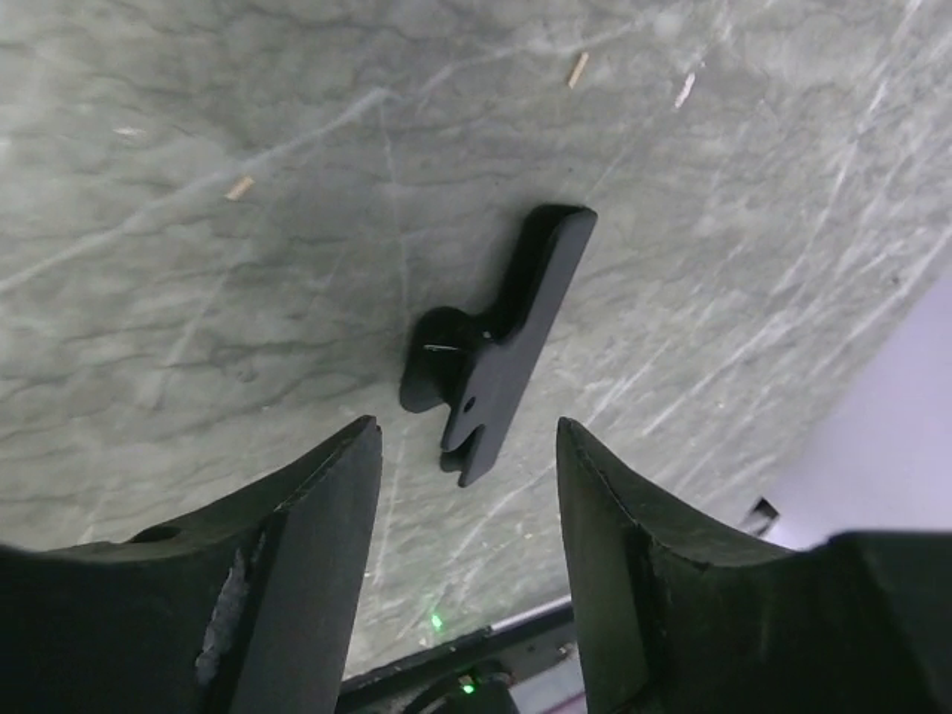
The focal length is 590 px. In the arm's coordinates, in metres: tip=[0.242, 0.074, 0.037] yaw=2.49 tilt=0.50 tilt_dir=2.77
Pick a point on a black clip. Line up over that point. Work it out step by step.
Black clip: pixel (470, 363)
Going straight down, the gripper lands at: (432, 372)
Gap right in the image ≈ 0.008 m
Gap up in the image ≈ 0.008 m
Image right, in the arm's axes = (cos(yaw), sin(yaw)) = (cos(2.49), sin(2.49)) = (-0.795, 0.606)
Image up, in the arm's axes = (-sin(yaw), cos(yaw)) = (-0.606, -0.795)
Move = gap right × image right + gap up × image up = 0.008 × (-0.795, 0.606) + 0.008 × (-0.606, -0.795) = (-0.011, -0.002) m
Goal = tip + move = (0.242, 0.074) + (-0.011, -0.002) = (0.231, 0.072) m
Distance to move = √((-0.011)² + (-0.002)²) = 0.011 m
Lined up already (within 0.02 m)? 0.011 < 0.02, so yes
